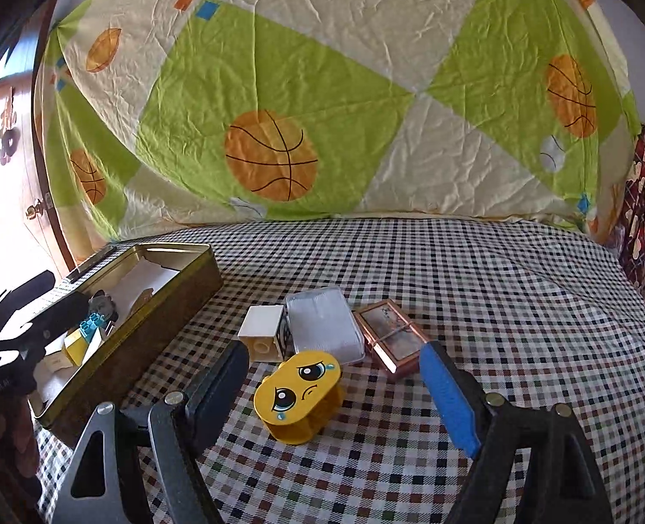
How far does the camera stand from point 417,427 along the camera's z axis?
0.453 feet

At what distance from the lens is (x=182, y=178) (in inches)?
17.50

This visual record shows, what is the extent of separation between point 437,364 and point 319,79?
390mm

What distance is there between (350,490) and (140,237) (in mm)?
663

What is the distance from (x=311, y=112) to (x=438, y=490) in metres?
0.44

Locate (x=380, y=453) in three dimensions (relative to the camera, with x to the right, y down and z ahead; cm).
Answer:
(3.4, 11.5, 12.7)

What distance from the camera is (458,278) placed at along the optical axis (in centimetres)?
27.3

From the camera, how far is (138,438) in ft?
0.18

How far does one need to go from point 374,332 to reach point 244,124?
364 mm

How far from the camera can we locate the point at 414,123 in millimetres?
336

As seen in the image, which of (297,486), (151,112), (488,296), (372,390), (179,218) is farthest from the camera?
(179,218)

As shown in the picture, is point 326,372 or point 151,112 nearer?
point 326,372

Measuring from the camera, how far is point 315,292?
9.63 inches

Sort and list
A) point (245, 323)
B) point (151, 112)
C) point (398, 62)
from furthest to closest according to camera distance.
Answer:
point (151, 112)
point (398, 62)
point (245, 323)

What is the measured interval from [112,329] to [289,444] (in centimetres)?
26.6

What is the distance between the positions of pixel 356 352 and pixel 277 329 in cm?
6.4

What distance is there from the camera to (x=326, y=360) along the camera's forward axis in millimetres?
163

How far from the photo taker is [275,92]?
340 millimetres

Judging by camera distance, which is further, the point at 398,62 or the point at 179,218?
the point at 179,218

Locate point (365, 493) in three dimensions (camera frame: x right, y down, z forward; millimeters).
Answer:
(23, 129, 104)

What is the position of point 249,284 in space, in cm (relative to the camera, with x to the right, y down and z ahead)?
(-8.8, 2.7, 31.1)

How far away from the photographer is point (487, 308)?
0.22 meters
